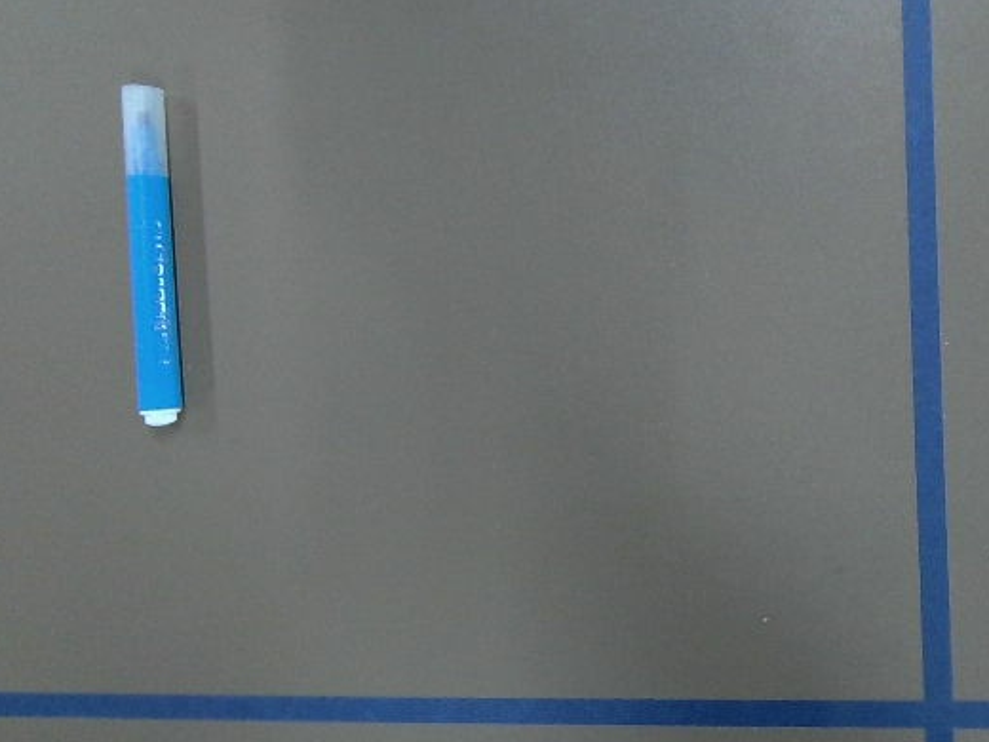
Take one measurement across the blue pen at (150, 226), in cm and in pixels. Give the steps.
Physical span ≈ 13.4 cm
Opposite edges: (143, 85), (161, 426)
Apparent span = √((161 - 143)² + (426 - 85)²) = 341 px
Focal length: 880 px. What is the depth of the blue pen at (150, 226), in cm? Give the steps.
Depth = focal length × physical span / apparent span = 880 × 13.4 / 341 = 34.6 cm
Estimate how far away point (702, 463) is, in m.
0.329
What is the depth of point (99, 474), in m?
0.357
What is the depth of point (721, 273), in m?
0.329
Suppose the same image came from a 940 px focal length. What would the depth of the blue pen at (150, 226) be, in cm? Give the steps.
Depth = focal length × physical span / apparent span = 940 × 13.4 / 341 = 36.9 cm
